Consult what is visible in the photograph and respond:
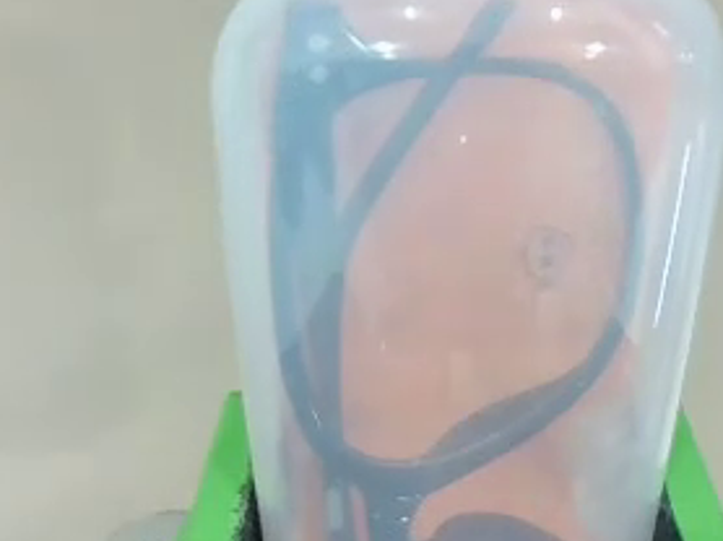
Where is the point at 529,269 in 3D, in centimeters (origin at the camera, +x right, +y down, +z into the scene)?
(2.0, 0.0, 11.2)

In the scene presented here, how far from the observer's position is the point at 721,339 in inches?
14.44

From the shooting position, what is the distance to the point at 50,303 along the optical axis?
363 millimetres

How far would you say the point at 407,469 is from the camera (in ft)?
0.406

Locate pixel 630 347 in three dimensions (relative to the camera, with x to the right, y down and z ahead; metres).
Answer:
(0.034, 0.010, 0.115)

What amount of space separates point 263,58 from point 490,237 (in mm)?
34

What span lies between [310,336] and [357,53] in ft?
0.118

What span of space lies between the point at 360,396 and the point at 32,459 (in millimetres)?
326

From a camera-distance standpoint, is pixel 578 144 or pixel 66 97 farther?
pixel 66 97

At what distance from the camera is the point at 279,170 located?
0.362ft

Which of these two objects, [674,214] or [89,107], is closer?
[674,214]

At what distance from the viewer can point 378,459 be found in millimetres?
124

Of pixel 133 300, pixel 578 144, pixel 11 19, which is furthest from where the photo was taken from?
pixel 133 300

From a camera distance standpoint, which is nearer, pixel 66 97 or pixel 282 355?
pixel 282 355

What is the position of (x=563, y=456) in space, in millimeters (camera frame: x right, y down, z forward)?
(26, 25, 121)

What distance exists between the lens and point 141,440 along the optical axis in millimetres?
395

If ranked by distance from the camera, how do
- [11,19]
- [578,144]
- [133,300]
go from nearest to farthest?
[578,144]
[11,19]
[133,300]

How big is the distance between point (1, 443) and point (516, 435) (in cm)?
33.8

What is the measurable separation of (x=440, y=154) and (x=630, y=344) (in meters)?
0.035

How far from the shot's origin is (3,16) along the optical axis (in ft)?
1.009

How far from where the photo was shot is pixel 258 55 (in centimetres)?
10.5

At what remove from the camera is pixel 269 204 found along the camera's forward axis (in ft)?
0.368
